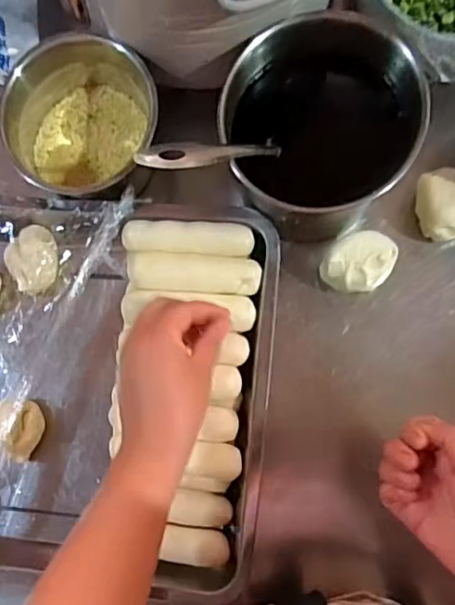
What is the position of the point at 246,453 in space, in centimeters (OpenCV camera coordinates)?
(1.5, 13.3, 47.8)

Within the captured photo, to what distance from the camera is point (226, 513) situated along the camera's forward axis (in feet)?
1.60

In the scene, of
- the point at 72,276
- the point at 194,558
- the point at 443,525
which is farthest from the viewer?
the point at 72,276

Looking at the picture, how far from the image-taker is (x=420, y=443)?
0.38 metres

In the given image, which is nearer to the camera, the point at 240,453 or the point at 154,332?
the point at 154,332

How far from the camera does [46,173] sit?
56.5 cm

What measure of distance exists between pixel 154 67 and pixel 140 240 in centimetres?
14.7

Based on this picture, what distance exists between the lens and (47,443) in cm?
52.0

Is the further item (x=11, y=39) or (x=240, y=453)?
(x=11, y=39)

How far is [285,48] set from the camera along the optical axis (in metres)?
0.63

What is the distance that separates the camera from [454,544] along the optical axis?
36.1 centimetres

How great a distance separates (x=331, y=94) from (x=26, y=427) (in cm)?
47.2

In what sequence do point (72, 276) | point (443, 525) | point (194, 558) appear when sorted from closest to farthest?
point (443, 525) < point (194, 558) < point (72, 276)

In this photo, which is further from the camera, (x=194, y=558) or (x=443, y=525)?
(x=194, y=558)

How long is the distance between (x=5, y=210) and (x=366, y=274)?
0.33 meters

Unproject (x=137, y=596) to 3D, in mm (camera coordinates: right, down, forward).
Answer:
(-59, 194, 339)

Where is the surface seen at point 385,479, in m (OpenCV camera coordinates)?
(0.111, 0.128, 0.395)

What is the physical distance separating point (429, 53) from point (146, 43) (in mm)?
229

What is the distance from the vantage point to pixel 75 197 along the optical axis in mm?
523

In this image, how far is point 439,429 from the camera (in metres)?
0.38

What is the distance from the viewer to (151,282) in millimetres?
505

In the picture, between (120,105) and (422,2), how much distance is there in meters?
0.27
